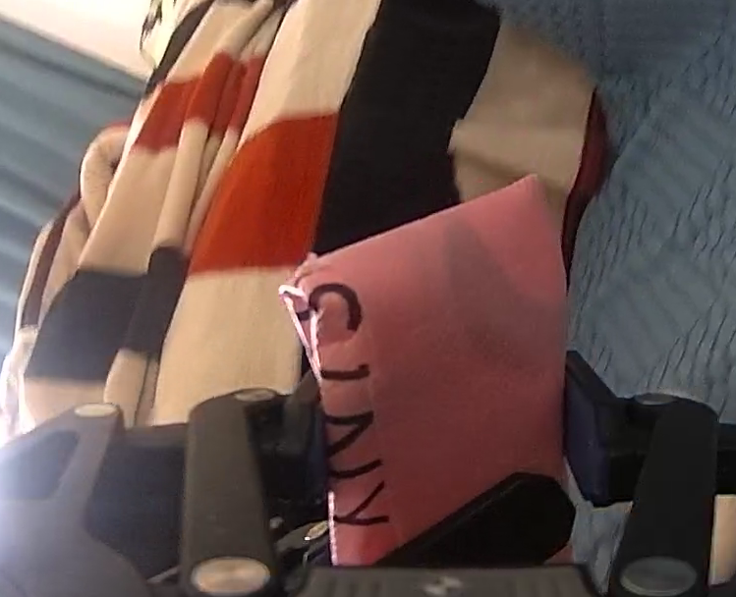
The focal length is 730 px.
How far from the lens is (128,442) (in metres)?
0.09

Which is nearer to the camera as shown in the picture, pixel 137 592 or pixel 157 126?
pixel 137 592

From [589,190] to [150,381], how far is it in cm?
28.2

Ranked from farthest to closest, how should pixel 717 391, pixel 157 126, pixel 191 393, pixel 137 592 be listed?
pixel 157 126
pixel 191 393
pixel 717 391
pixel 137 592

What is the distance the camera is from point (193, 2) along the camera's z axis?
0.73 metres

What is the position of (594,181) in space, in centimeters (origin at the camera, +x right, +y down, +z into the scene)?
(12.1, -6.2, 37.3)

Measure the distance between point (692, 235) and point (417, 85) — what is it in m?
0.17

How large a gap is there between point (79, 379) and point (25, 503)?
44.5 centimetres

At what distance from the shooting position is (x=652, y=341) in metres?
0.30

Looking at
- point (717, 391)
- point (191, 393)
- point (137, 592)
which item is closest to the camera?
point (137, 592)

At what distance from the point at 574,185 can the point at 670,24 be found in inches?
3.92

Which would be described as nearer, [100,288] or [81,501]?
[81,501]

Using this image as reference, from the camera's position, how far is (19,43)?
7.900 ft

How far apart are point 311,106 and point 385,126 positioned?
4.7 centimetres

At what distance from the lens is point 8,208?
2.38m

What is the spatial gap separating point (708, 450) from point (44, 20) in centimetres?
285.6

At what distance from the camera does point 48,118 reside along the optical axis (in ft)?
7.98

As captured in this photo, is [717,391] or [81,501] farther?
[717,391]

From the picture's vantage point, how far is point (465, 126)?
37.7cm

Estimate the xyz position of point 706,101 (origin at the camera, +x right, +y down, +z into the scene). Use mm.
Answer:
(162, -92, 314)

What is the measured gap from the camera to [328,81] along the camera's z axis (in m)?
0.39

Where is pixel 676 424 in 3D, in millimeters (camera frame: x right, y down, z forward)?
(39, 17, 87)

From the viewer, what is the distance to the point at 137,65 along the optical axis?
249.7 cm
